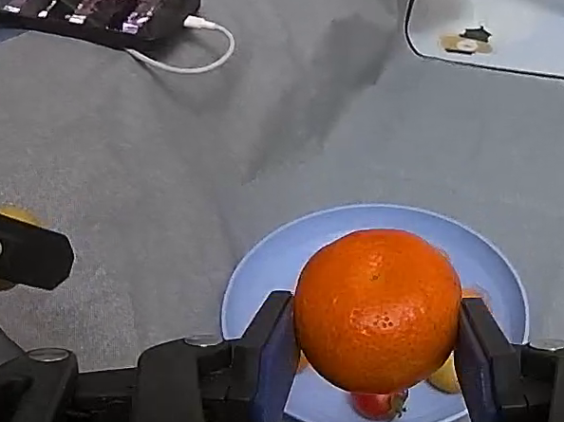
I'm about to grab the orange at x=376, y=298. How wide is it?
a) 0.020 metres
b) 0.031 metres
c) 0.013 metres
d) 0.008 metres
b) 0.031 metres
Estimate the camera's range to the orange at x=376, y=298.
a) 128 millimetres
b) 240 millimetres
a) 128 millimetres
